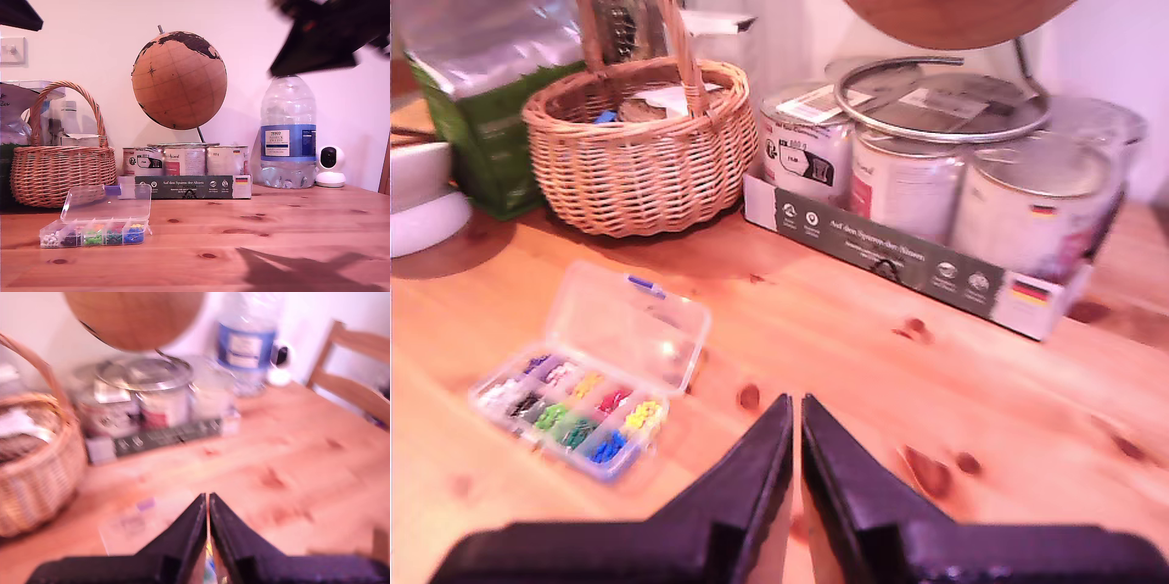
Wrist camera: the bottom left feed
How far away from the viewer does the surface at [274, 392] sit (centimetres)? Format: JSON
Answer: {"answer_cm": 78.9}
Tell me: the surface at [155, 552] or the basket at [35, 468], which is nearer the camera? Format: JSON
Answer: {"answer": "surface at [155, 552]"}
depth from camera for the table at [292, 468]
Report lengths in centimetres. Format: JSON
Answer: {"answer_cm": 51.9}
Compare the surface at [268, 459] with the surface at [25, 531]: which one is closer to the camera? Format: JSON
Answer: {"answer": "surface at [25, 531]"}
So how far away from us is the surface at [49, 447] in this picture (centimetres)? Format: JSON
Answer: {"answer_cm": 35.2}
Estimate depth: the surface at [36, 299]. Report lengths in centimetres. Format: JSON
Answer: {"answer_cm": 53.1}
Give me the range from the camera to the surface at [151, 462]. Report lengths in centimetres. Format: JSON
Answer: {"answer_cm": 52.0}
